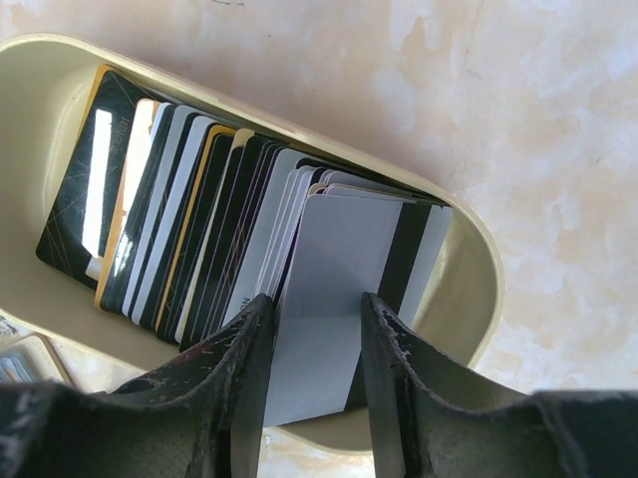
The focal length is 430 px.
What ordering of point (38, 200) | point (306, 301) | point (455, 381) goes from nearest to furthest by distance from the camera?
point (455, 381) → point (306, 301) → point (38, 200)

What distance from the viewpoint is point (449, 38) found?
0.519 feet

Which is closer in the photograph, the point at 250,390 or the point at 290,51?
the point at 250,390

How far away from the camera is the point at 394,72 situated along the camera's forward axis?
16.3 cm

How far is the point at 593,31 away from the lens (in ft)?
0.498

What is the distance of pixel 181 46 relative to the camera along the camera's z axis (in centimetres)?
17.0

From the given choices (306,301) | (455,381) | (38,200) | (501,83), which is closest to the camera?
(455,381)

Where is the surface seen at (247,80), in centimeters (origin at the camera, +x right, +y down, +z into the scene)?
(-2.8, -6.2, 17.0)

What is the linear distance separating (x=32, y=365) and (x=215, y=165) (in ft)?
0.487

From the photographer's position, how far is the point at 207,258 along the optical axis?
15.5 cm

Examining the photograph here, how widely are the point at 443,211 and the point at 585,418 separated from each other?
0.114 m

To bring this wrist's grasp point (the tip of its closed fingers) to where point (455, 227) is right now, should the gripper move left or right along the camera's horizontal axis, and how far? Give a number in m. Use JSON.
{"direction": "right", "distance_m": 0.055}

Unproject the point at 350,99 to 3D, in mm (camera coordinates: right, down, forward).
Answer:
(12, -54, 167)

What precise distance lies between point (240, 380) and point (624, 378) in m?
0.179

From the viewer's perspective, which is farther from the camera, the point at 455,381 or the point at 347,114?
the point at 347,114

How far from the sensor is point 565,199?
0.166 meters

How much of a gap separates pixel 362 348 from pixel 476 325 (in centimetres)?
4.1

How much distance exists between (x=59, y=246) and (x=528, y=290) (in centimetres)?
19.4

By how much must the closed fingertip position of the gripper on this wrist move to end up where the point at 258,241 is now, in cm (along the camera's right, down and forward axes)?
(-2.0, -2.1, 0.0)

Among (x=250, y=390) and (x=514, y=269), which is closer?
(x=250, y=390)

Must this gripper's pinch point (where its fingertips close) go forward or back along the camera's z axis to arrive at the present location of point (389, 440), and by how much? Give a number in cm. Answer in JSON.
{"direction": "back", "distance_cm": 6.6}

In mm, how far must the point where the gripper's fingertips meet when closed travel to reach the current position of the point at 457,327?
55

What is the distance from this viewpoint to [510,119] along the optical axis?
162 mm

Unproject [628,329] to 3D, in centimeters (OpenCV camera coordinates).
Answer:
(12.9, 3.8, 17.5)

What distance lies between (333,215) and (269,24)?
85mm

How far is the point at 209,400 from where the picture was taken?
63 millimetres

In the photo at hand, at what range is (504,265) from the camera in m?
0.175
